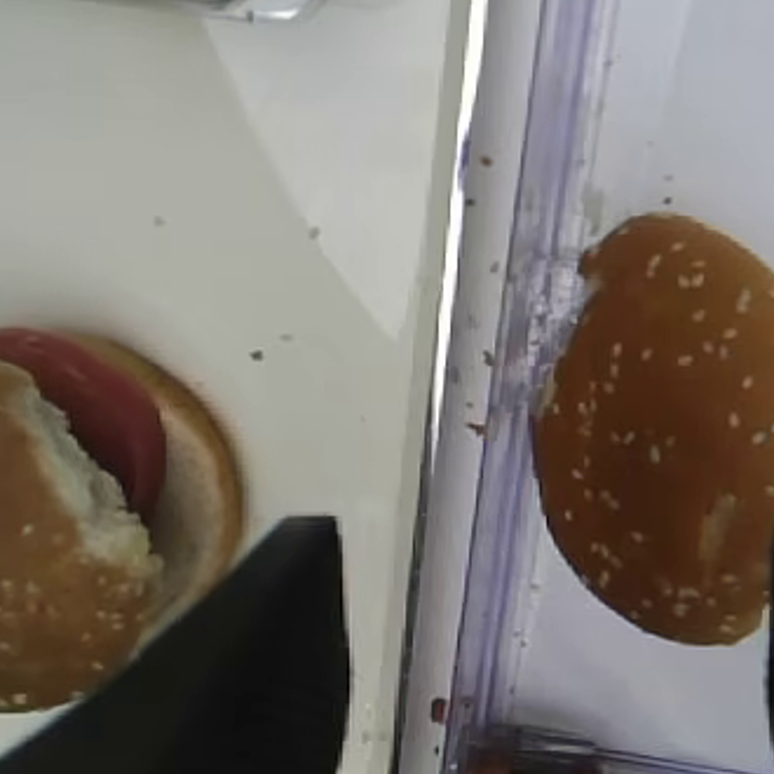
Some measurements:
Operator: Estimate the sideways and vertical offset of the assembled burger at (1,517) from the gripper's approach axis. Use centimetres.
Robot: Go 11.4 cm left and 5.6 cm down.
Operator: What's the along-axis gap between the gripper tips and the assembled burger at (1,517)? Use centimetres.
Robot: Still 10.6 cm.
